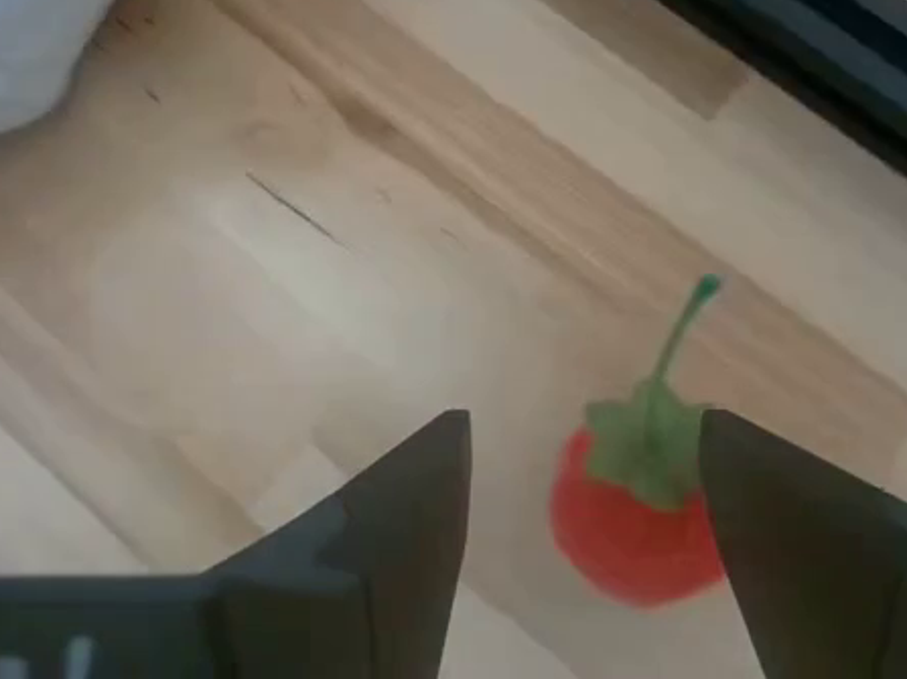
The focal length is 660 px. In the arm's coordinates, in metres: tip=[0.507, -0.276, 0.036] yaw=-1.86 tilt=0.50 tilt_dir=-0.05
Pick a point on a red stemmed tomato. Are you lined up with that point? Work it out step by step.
Red stemmed tomato: pixel (636, 519)
Where the gripper would land: (598, 424)
Gap right in the picture ≈ 0.006 m
Gap up in the picture ≈ -0.017 m
Picture right, in the arm's axes = (cos(yaw), sin(yaw)) = (cos(-1.86), sin(-1.86)) = (-0.285, -0.958)
Picture up, in the arm's axes = (-sin(yaw), cos(yaw)) = (0.958, -0.285)
Move = gap right × picture right + gap up × picture up = 0.006 × (-0.285, -0.958) + (-0.017) × (0.958, -0.285) = (-0.018, -0.001) m
Goal = tip + move = (0.507, -0.276) + (-0.018, -0.001) = (0.489, -0.277) m
Distance to move = √((-0.018)² + (-0.001)²) = 0.018 m
Lined up (within 0.02 m)? 0.018 < 0.02, so yes
